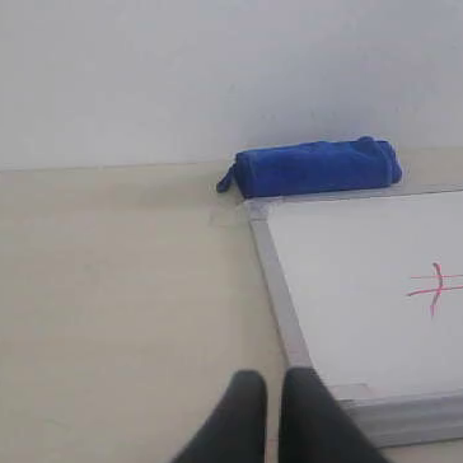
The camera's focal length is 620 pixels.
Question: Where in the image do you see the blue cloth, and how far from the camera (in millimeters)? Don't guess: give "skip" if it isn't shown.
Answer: [316, 167], 591 millimeters

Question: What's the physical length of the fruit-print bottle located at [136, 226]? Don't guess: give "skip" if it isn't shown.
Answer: skip

